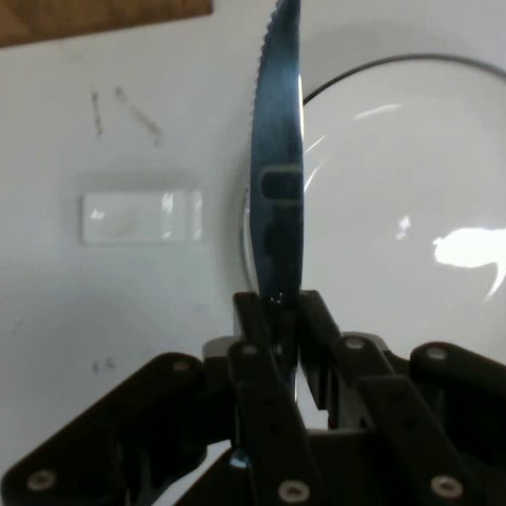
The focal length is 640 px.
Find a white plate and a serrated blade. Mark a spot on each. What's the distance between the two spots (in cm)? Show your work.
White plate: pixel (408, 200), depth ≈ 37.2 cm
Serrated blade: pixel (278, 157), depth ≈ 18.0 cm
Gap in the image plane ≈ 10.6 cm
Depth gap = 37.2 − 18.0 = 19.2 cm
Straight-line distance = √(gap in the image plane² + depth gap²) = √(10.6² + 19.2²) = 21.9 cm
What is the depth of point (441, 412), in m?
0.139
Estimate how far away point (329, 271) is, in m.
0.373
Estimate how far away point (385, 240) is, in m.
0.375
